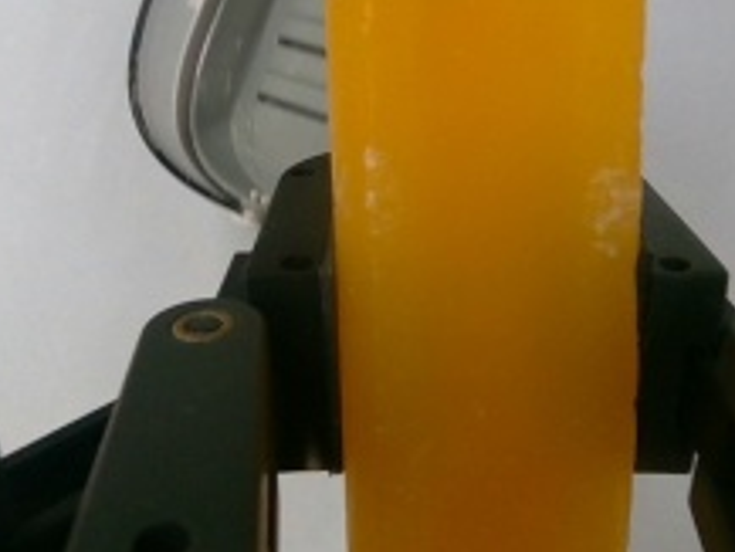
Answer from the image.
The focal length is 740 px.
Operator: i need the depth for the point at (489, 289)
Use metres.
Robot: 0.077
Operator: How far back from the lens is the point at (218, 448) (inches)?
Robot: 2.5
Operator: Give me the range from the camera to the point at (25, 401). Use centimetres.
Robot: 25.6
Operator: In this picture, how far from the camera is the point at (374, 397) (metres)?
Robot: 0.081
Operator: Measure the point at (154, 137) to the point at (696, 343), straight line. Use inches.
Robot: 5.5
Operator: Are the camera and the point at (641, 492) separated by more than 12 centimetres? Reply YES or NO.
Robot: YES.
